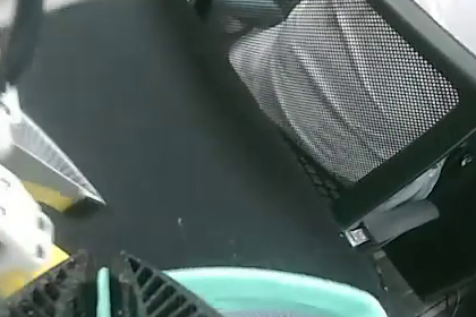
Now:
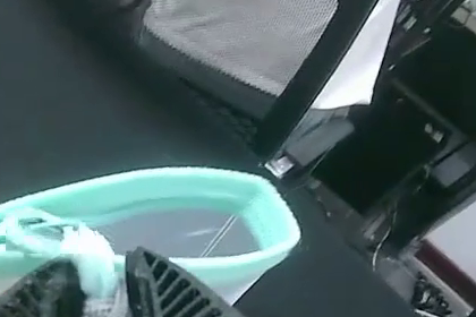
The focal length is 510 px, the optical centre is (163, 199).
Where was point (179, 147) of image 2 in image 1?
[267, 202]
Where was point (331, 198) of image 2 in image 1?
[392, 273]
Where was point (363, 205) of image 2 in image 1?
[424, 289]
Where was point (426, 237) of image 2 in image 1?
out of view
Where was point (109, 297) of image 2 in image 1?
moved
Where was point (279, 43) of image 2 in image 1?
[388, 122]
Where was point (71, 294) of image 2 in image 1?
on the gripper
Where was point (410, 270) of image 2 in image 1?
out of view
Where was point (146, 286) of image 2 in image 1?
on the gripper
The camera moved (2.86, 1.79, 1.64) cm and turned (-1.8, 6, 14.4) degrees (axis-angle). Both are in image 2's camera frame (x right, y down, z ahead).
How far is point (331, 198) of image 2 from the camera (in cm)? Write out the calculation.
Same point in image 1: (392, 273)
Lens distortion: small
Without the rotation = (392, 273) rotated by (1.8, -6, -14.4) degrees = (339, 204)
Shift in x = 339 - 331 = 8 px, too small to triangulate
Depth: about 142.5 cm
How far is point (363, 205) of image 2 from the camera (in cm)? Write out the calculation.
Same point in image 1: (424, 289)
Lens distortion: small
Without the rotation = (424, 289) rotated by (1.8, -6, -14.4) degrees = (371, 211)
Shift in x = 371 - 363 = 8 px, too small to triangulate
Depth: about 140.8 cm
